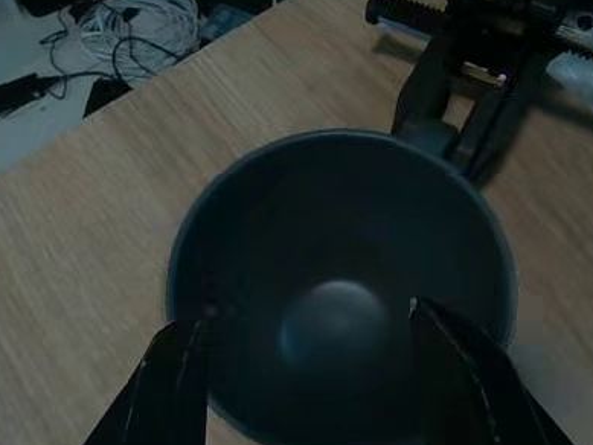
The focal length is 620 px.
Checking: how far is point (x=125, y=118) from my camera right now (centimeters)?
I'd estimate 29.3 cm.
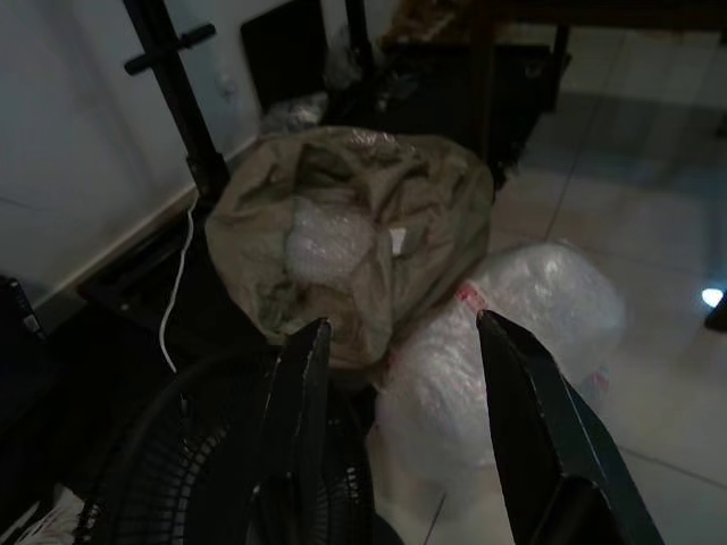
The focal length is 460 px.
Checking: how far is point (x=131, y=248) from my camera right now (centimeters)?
I'd estimate 115.2 cm.
